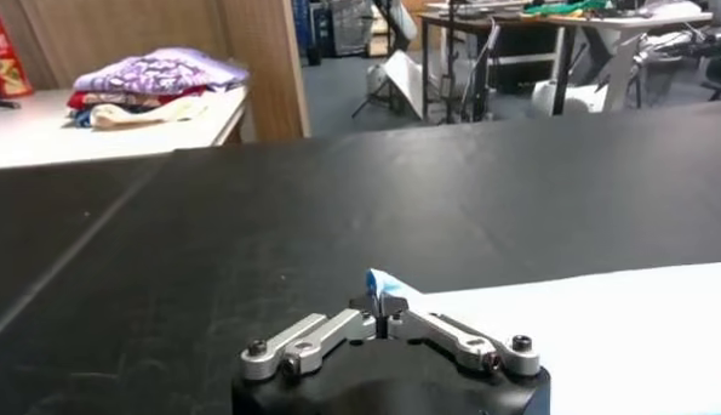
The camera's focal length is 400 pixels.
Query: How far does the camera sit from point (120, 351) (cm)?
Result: 23.8 cm
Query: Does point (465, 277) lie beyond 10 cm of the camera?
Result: yes
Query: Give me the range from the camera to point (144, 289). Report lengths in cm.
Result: 29.0 cm
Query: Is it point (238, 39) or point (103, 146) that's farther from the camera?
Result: point (238, 39)
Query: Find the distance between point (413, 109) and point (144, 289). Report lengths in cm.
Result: 296.0 cm
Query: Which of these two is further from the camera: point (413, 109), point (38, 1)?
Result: point (413, 109)
